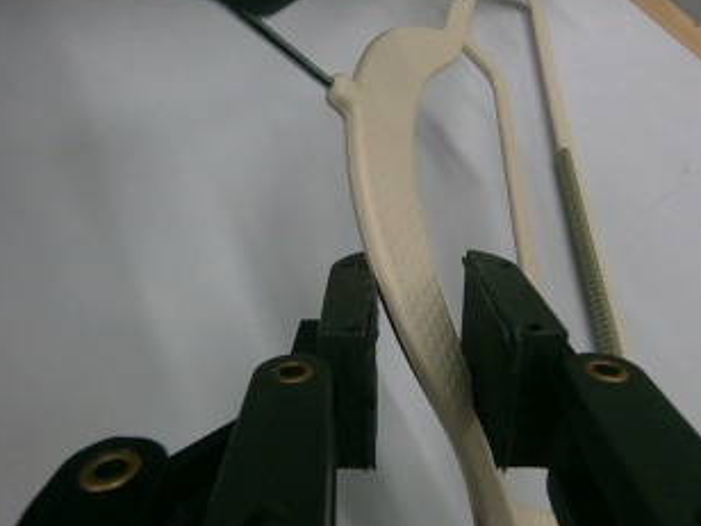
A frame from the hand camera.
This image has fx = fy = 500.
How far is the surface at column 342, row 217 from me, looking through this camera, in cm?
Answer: It's roughly 17.3 cm from the lens.
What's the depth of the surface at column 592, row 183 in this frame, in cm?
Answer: 20.6 cm.
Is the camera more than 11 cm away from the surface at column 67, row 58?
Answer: Yes.
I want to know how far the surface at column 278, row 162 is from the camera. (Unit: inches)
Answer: That's 7.2 in.
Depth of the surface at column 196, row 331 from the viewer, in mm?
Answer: It's 141 mm away.
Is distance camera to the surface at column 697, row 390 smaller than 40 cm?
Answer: Yes.
